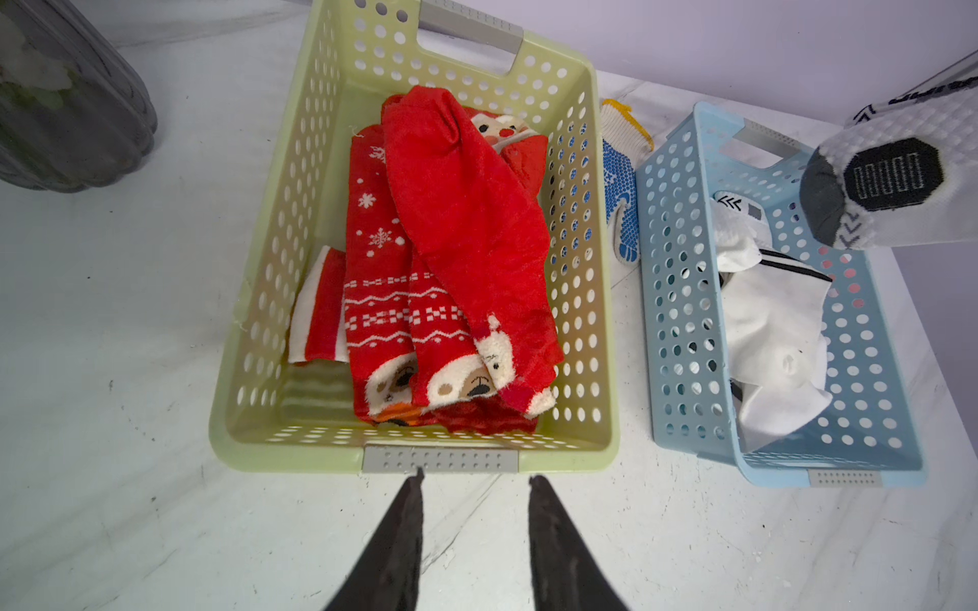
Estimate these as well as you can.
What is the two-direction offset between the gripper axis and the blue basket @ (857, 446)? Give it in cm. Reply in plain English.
It's 34.9 centimeters right and 16.8 centimeters down.
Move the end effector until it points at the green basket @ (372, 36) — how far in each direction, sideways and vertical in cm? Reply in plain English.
Shift 8.3 centimeters left and 13.8 centimeters up.
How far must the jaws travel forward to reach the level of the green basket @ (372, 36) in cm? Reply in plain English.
That'd be 25.8 centimeters.
